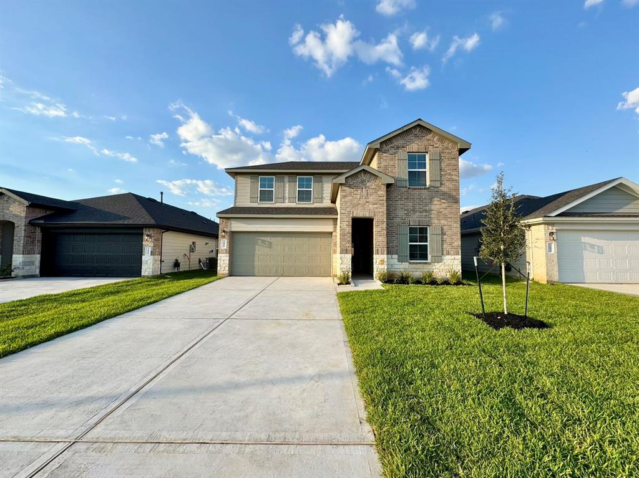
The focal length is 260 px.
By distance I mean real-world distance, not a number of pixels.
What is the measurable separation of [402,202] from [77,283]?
14.6m

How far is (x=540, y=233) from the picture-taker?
11.5 meters

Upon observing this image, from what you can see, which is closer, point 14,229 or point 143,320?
point 143,320

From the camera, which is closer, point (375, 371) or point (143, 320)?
point (375, 371)

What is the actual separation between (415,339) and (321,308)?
2.99 m

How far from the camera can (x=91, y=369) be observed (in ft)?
11.7

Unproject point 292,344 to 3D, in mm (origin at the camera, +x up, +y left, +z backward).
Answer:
(-1802, 451, -4453)

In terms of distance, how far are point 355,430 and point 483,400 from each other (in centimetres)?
140

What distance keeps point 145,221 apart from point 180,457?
45.8ft

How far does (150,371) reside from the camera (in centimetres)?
353

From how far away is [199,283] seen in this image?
10.8 m

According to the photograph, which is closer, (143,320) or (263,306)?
(143,320)

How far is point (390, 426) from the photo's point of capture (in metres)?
2.37

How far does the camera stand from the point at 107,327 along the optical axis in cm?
532

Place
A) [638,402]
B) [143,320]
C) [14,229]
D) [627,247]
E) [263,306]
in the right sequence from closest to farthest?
1. [638,402]
2. [143,320]
3. [263,306]
4. [627,247]
5. [14,229]

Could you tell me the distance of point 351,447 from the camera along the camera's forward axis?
223 centimetres

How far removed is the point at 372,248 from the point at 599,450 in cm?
1009

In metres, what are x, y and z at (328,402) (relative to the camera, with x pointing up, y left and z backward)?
(-1.79, -0.10, -2.85)

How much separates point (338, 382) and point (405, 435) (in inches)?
44.1

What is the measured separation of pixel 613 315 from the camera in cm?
589

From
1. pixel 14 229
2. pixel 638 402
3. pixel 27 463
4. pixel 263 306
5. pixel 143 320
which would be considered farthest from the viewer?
pixel 14 229

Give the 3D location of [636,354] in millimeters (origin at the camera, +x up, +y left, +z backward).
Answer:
(-1679, -4589, -3791)

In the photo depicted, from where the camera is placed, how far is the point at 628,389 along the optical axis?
2.91 metres
